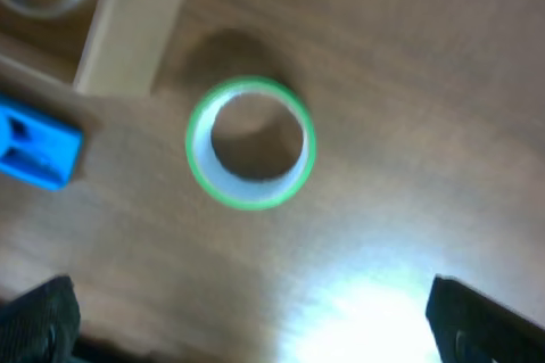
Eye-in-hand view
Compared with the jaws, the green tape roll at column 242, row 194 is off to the left.
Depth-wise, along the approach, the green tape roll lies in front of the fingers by 177 millimeters.
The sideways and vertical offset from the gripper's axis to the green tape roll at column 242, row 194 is 11 millimeters left and 72 millimeters down.
